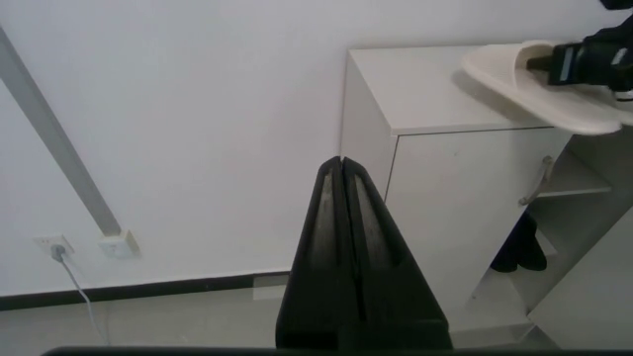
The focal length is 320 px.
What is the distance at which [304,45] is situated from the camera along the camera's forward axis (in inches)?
20.10

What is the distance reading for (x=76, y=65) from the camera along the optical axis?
1.600 feet

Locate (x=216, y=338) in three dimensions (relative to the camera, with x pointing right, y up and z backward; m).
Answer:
(-0.262, -0.407, -0.834)

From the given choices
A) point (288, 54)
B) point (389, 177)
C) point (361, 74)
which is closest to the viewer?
point (389, 177)

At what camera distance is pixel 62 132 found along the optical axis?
0.553m

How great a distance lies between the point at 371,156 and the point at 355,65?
0.481 ft

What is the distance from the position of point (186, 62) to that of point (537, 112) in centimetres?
47.4

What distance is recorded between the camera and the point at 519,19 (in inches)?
20.71

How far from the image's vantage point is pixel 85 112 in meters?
0.536

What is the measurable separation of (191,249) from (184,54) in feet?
1.596

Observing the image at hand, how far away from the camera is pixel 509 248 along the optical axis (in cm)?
65.2

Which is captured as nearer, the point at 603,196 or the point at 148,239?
the point at 603,196

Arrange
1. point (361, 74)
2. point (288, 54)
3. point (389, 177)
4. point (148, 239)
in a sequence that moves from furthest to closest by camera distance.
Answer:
point (148, 239), point (288, 54), point (361, 74), point (389, 177)

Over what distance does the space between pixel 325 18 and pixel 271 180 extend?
33.0cm

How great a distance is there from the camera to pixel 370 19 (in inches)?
19.54

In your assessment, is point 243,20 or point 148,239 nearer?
point 243,20

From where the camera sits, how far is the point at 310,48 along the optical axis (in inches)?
20.28

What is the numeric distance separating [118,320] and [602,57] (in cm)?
109.5

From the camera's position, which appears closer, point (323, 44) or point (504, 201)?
point (504, 201)

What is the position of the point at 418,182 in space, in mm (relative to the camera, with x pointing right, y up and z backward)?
(117, -1, -373)

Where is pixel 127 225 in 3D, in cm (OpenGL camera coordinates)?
(-42.7, -10.0, -72.2)

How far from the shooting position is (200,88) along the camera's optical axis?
534 mm

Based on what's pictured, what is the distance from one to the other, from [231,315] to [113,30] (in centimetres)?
71.7
